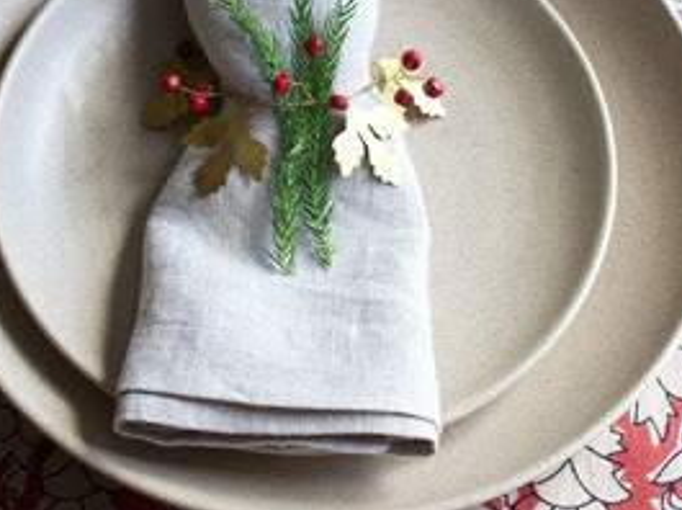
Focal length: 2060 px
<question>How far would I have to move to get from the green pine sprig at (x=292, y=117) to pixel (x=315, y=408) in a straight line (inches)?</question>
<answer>5 in</answer>
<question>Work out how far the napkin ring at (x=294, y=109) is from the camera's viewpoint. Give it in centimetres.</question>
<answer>74 cm</answer>
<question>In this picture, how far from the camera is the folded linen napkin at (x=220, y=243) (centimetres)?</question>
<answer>71 cm</answer>
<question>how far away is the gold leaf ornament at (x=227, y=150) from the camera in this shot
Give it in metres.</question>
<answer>0.73 m</answer>
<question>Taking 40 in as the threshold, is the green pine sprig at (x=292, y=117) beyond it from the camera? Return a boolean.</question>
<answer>false</answer>
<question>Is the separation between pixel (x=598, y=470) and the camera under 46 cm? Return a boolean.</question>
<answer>false</answer>
